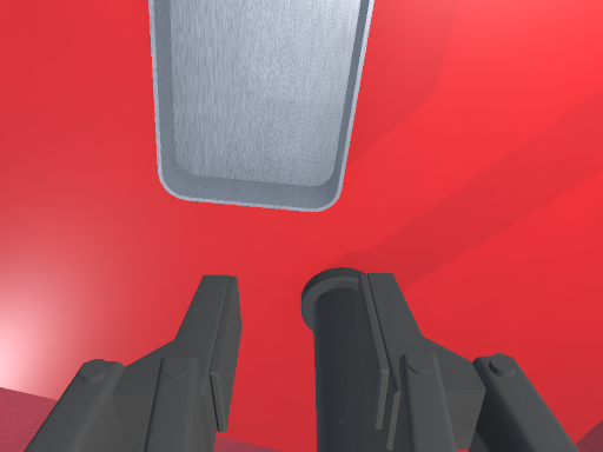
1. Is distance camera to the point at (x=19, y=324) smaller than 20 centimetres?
no
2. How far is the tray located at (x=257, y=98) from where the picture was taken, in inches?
about 15.6 inches
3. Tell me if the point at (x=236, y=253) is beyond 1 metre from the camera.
no
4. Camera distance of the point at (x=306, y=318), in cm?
about 50.1 centimetres
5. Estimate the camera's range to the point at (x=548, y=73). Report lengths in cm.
about 38.9 centimetres
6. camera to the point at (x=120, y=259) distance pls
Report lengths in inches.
about 19.0 inches
